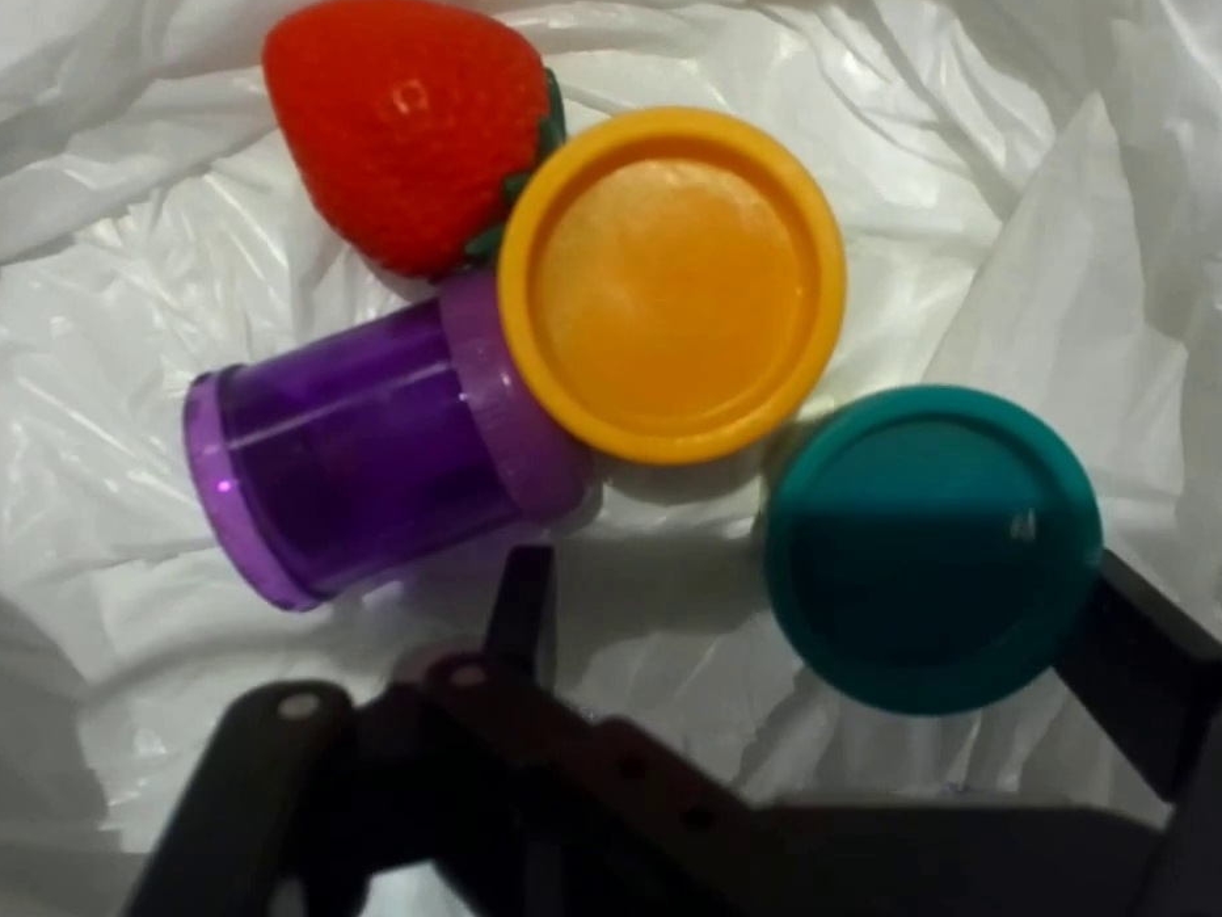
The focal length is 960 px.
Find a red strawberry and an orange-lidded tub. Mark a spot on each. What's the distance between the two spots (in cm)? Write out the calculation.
Red strawberry: pixel (407, 130), depth ~ 15.1 cm
Orange-lidded tub: pixel (671, 285), depth ~ 14.5 cm
Difference in the image plane ~ 4.9 cm
Depth difference = 15.1 - 14.5 = 0.6 cm
Straight-line distance = sqrt(difference in the image plane**2 + depth difference**2) = sqrt(4.9**2 + 0.6**2) = 4.9 cm
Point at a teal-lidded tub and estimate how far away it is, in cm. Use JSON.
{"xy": [932, 549], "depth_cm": 15.1}
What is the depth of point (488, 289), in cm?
15.6
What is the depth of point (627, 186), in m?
0.143
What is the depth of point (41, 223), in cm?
18.5
